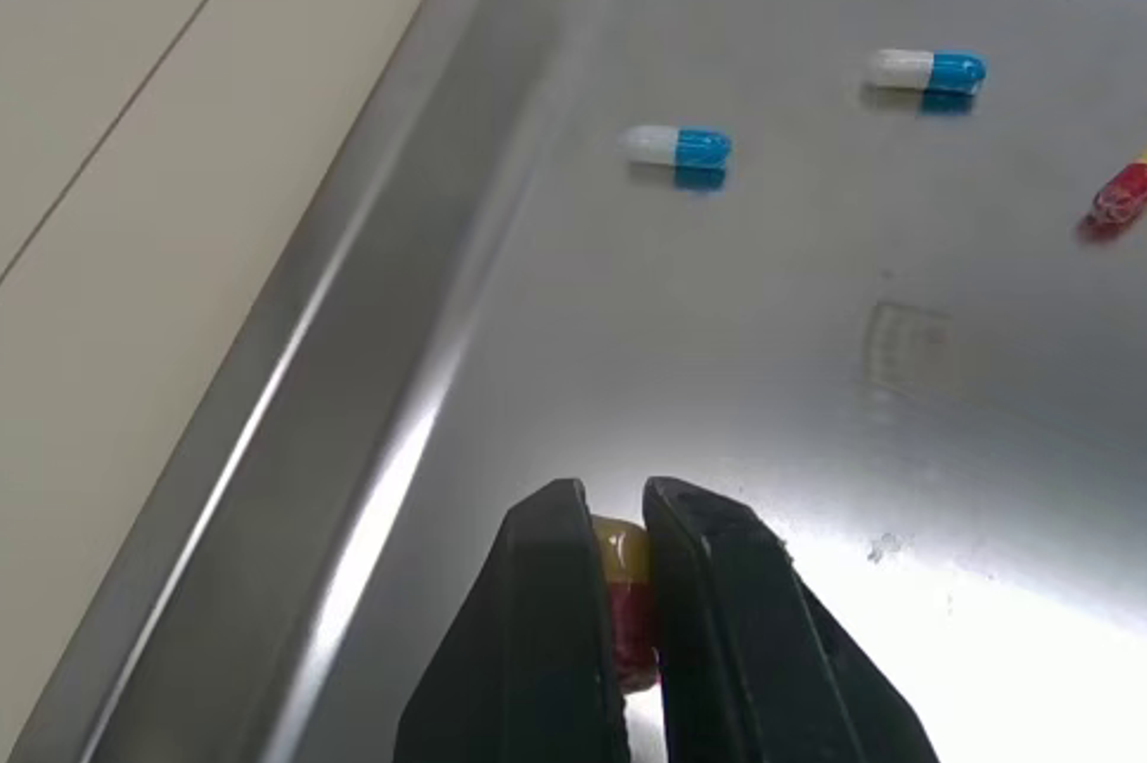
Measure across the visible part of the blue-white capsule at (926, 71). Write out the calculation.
Real span ≈ 2.2 cm
Endpoints: (871, 69), (984, 74)
Apparent span = √((984 − 871)² + (74 − 69)²) = 113 px
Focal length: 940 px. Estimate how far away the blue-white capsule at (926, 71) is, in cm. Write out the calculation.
Depth = focal length × real span ÷ apparent span = 940 × 2.2 ÷ 113 = 18.3 cm
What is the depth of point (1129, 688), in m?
0.13
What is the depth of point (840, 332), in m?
0.17
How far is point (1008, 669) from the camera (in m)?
0.14
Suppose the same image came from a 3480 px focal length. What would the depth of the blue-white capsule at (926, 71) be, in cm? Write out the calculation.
Depth = focal length × real span ÷ apparent span = 3480 × 2.2 ÷ 113 = 67.8 cm
